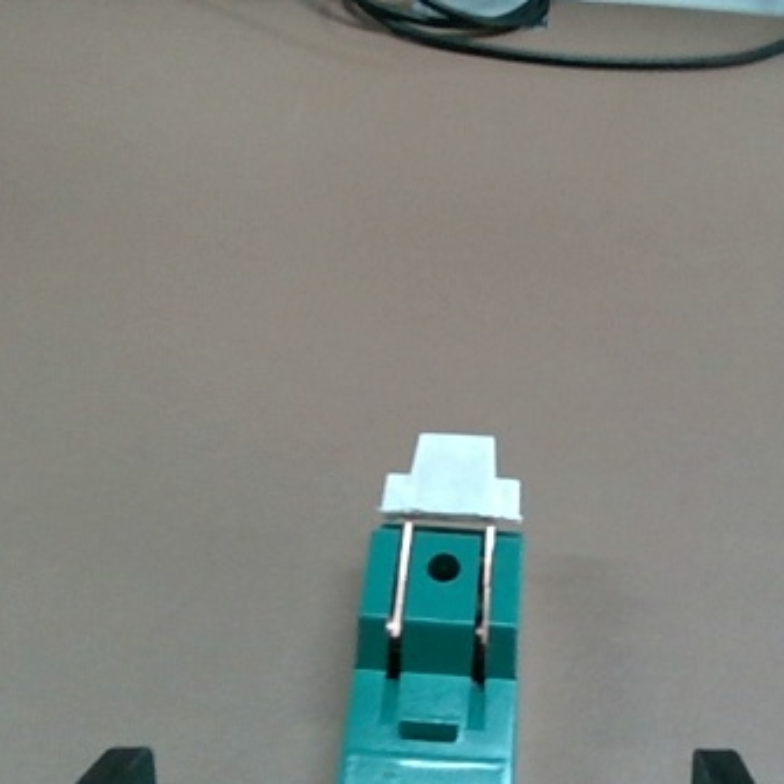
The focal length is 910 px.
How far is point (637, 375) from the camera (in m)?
0.349
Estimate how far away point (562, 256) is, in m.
0.390
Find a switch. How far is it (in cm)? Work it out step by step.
Position in the image: (438, 717)
Endpoints: (348, 714), (516, 726)
Size in the image = sqrt((516 - 348)**2 + (726 - 714)**2) = 168 px
Actual size ~ 4.2 cm
Distance from the camera = focal length * actual size / size in the image = 910 * 4.2 / 168 = 22.8 cm
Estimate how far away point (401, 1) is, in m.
0.509
